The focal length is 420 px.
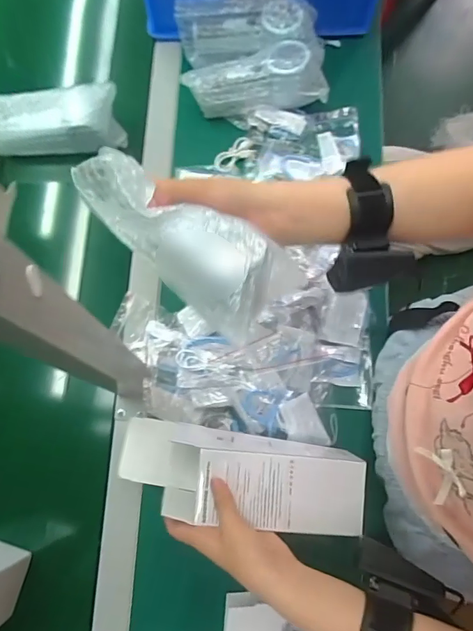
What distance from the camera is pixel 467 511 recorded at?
11.64 inches

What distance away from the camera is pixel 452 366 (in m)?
0.313

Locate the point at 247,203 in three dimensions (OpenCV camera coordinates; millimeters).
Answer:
(8, -87, 338)

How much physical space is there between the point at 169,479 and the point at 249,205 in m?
0.299

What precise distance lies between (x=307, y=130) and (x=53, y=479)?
0.716 metres

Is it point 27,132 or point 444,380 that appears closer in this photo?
point 444,380

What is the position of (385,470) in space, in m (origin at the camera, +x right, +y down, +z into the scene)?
(0.148, 0.155, 0.411)

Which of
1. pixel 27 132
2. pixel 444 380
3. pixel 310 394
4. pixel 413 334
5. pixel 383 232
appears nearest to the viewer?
pixel 444 380

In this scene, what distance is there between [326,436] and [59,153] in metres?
0.531

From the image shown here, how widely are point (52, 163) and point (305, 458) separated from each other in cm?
55.4

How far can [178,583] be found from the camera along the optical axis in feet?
1.795

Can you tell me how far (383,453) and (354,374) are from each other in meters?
0.129

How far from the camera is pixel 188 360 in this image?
503mm

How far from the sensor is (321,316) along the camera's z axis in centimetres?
52.8

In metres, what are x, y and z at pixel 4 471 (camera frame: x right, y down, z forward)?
(-0.401, 0.270, 0.685)

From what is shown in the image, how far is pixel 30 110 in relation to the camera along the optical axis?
573 mm

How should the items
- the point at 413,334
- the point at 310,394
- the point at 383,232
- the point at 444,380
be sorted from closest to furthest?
the point at 444,380 < the point at 383,232 < the point at 413,334 < the point at 310,394

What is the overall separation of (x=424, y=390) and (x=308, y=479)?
140 mm

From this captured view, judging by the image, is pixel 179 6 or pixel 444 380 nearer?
pixel 444 380

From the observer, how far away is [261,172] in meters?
0.589

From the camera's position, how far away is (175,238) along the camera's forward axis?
11.91 inches

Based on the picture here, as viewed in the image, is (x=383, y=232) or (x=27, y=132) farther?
(x=27, y=132)

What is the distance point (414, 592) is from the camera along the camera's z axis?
1.080 ft
